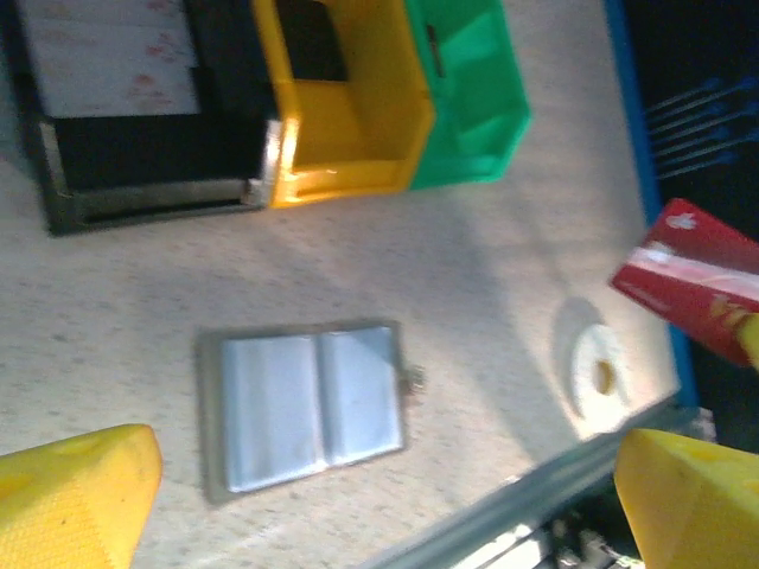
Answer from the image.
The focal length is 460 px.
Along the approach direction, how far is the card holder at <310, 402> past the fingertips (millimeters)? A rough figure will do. 180 mm
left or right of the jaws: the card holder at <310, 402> left
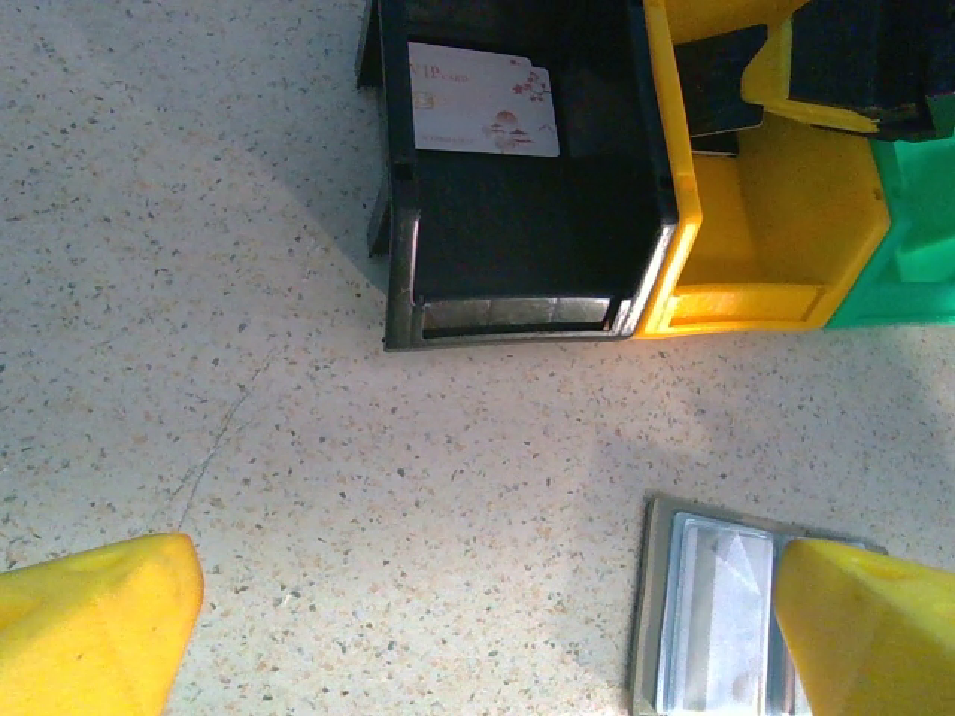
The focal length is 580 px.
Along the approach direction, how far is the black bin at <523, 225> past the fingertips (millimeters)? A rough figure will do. 233 mm
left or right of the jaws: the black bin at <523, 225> right
